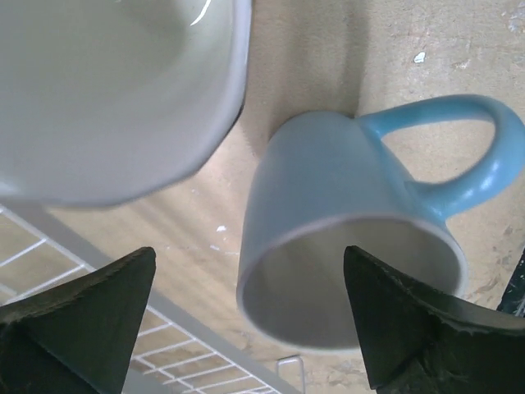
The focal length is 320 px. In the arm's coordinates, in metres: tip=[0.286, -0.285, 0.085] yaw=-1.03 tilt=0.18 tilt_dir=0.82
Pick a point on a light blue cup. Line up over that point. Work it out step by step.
Light blue cup: at (328, 189)
Spot straight below the gripper: (248, 253)
Error right in the picture ≈ 0.029 m
Error up in the picture ≈ 0.048 m
Picture right, in the arm's axes = (cos(yaw), sin(yaw)) = (cos(-1.03), sin(-1.03)) = (0.515, -0.857)
Picture up, in the arm's axes = (-sin(yaw), cos(yaw)) = (0.857, 0.515)
Move = error right * picture right + error up * picture up = 0.029 * (0.515, -0.857) + 0.048 * (0.857, 0.515) = (0.056, 0.000) m
Goal = tip + move = (0.286, -0.285) + (0.056, 0.000) = (0.342, -0.285) m
Distance to move = sqrt(0.056^2 + 0.000^2) = 0.056 m
Already lined up (within 0.02 m)? 0.056 >= 0.02, so no
